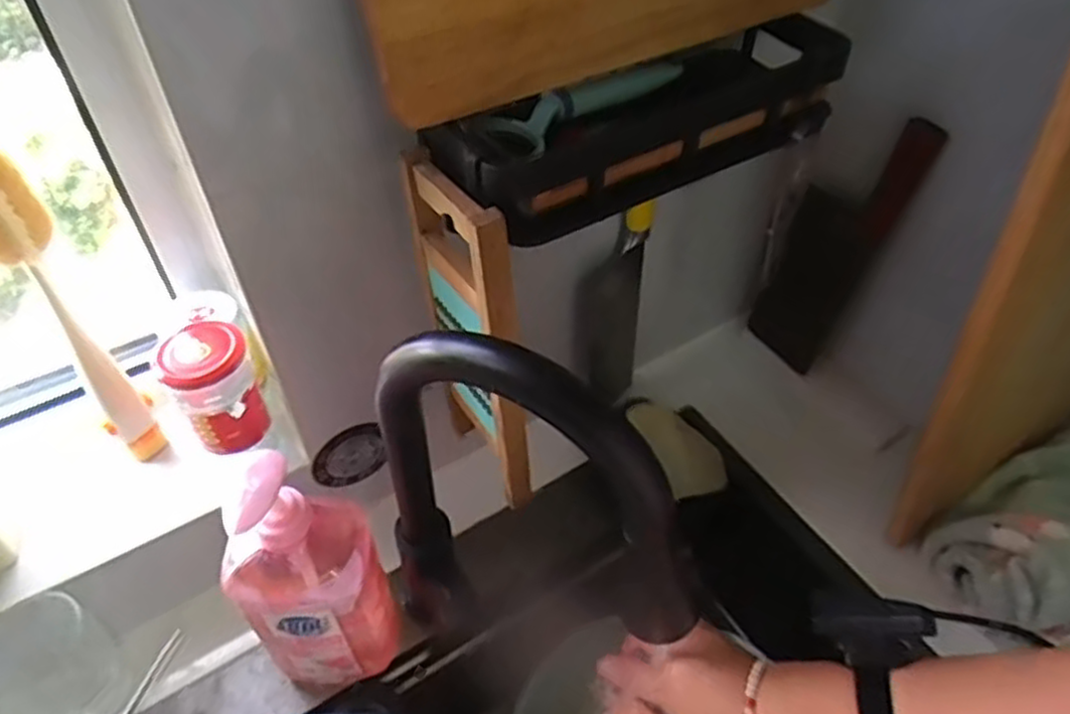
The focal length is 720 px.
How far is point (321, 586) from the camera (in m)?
0.488
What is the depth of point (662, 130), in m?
0.460
